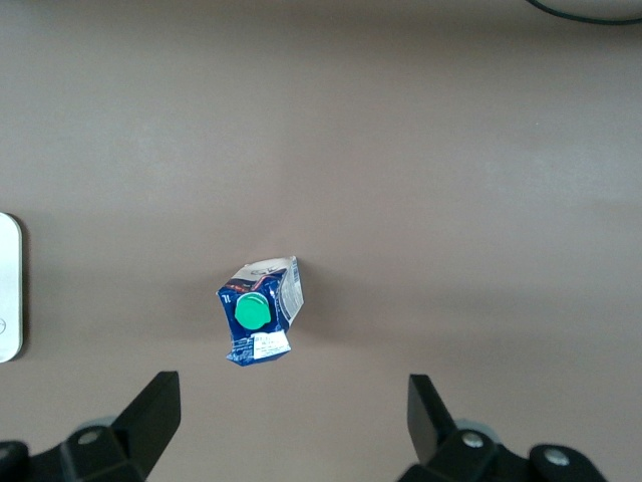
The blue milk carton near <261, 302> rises 8.1 inches from the table.
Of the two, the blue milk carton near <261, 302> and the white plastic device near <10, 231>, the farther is the white plastic device.
